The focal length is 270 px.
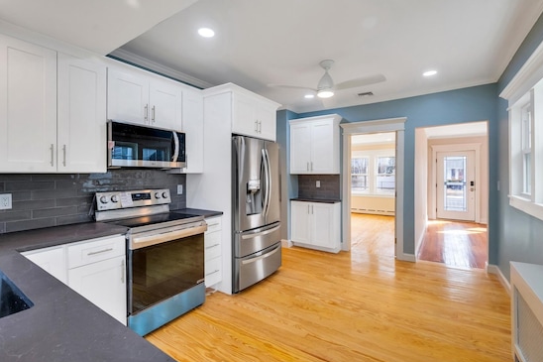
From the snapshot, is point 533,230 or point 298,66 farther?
point 298,66

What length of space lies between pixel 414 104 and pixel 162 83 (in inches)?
139

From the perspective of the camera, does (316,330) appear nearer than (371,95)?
Yes

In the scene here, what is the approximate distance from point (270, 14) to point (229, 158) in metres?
1.44

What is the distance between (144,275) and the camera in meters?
2.21

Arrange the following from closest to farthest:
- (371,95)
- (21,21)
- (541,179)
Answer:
1. (21,21)
2. (541,179)
3. (371,95)

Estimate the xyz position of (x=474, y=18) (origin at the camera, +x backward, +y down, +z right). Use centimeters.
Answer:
(-215, -130, 162)

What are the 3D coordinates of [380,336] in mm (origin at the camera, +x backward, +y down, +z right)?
(-2308, 1277, 893)

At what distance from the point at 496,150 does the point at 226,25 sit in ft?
11.8

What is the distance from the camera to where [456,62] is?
299 cm

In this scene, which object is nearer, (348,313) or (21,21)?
(21,21)

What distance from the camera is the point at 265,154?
330 centimetres

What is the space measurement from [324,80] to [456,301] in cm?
268

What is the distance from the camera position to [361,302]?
9.46 feet

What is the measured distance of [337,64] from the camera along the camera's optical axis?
119 inches

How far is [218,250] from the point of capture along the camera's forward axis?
3.03 m

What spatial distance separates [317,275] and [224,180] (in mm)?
1786

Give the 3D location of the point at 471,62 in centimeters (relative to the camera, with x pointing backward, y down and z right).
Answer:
(-299, -131, 220)

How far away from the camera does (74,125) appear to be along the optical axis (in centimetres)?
211

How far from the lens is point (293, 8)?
200 centimetres

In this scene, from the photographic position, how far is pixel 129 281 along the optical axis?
213 centimetres

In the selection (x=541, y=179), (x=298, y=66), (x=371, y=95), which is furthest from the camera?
(x=371, y=95)

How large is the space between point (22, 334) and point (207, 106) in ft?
8.86
